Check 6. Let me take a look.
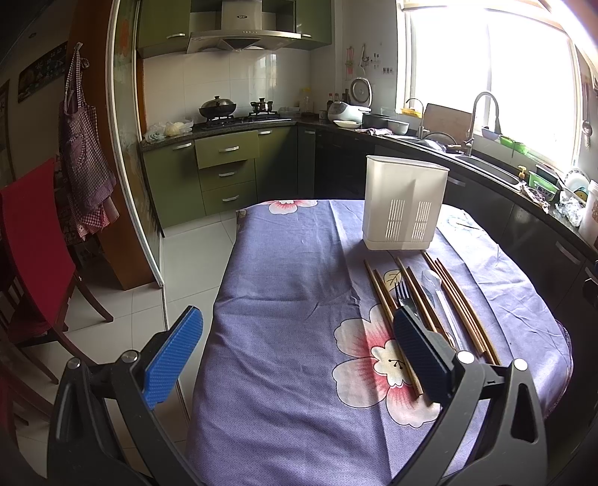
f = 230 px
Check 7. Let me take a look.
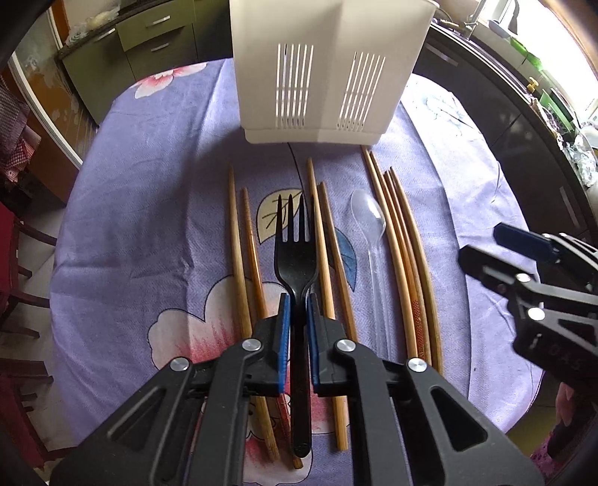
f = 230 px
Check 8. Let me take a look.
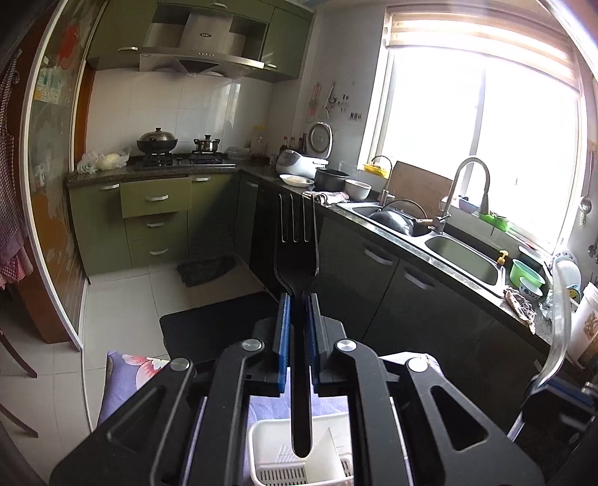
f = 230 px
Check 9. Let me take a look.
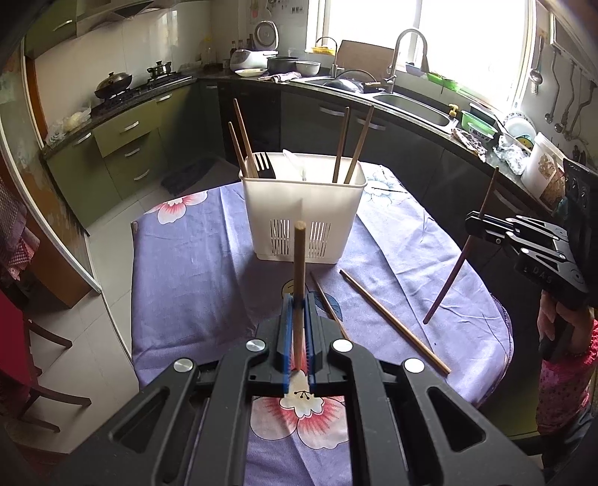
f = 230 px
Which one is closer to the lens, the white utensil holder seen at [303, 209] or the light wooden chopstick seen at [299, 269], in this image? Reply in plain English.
Looking at the white utensil holder seen at [303, 209] and the light wooden chopstick seen at [299, 269], the camera sits closer to the light wooden chopstick.
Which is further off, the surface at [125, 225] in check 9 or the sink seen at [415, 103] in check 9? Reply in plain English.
Ranking the surface at [125, 225] in check 9 and the sink seen at [415, 103] in check 9 by depth, the farther comes out as the surface at [125, 225] in check 9.
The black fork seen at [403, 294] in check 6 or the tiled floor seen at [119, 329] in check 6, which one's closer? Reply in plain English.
Of the tiled floor seen at [119, 329] in check 6 and the black fork seen at [403, 294] in check 6, the lower depth value goes to the black fork.
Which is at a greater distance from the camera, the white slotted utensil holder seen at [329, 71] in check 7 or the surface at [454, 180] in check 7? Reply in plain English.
Ranking the white slotted utensil holder seen at [329, 71] in check 7 and the surface at [454, 180] in check 7 by depth, the farther comes out as the surface at [454, 180] in check 7.
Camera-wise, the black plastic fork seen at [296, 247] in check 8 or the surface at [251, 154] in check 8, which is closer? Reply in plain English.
The nearer to the camera, of the black plastic fork seen at [296, 247] in check 8 and the surface at [251, 154] in check 8, is the black plastic fork seen at [296, 247] in check 8.
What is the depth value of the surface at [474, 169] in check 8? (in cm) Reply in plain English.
From the lens, the surface at [474, 169] in check 8 is about 95.1 centimetres away.
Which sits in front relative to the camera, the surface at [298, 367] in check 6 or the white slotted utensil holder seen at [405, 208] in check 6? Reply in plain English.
Looking at the surface at [298, 367] in check 6 and the white slotted utensil holder seen at [405, 208] in check 6, what sits nearer the lens is the surface at [298, 367] in check 6.
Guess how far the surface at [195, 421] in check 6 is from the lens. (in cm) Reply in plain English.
The surface at [195, 421] in check 6 lies at roughly 16.7 centimetres from the camera.
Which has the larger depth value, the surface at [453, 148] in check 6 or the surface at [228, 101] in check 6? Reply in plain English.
Of the surface at [453, 148] in check 6 and the surface at [228, 101] in check 6, the one sitting further away is the surface at [228, 101] in check 6.
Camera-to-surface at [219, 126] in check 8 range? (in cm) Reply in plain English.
The distance from the camera to the surface at [219, 126] in check 8 comes out to 180.3 centimetres.
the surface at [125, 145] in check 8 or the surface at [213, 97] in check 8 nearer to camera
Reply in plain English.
Of the surface at [125, 145] in check 8 and the surface at [213, 97] in check 8, the camera is closer to the surface at [125, 145] in check 8.
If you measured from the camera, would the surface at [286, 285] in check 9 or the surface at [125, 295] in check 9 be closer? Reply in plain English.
Weighing the surface at [286, 285] in check 9 against the surface at [125, 295] in check 9 for camera distance, the nearer is the surface at [286, 285] in check 9.
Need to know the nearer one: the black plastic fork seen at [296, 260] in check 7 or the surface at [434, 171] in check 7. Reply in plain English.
Checking the black plastic fork seen at [296, 260] in check 7 against the surface at [434, 171] in check 7, the one with less depth is the black plastic fork seen at [296, 260] in check 7.
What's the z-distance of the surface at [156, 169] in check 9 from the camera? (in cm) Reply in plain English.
The surface at [156, 169] in check 9 is at a depth of 150.7 centimetres.
